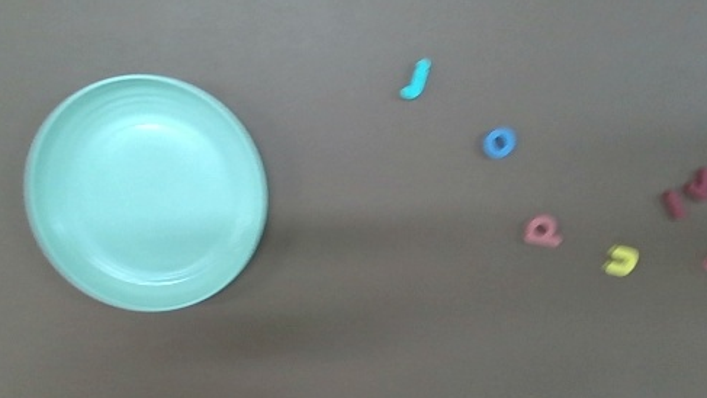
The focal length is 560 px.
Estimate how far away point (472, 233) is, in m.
0.505
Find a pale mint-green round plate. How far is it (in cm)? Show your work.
Location: (147, 193)
Edge pixels: (25, 193), (266, 193)
Apparent size = 266 - 25 = 241 px
Actual size ≈ 19.8 cm
Depth = focal length * actual size / apparent size = 560 * 19.8 / 241 = 46.0 cm
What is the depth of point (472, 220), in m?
0.502
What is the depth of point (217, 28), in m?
0.457
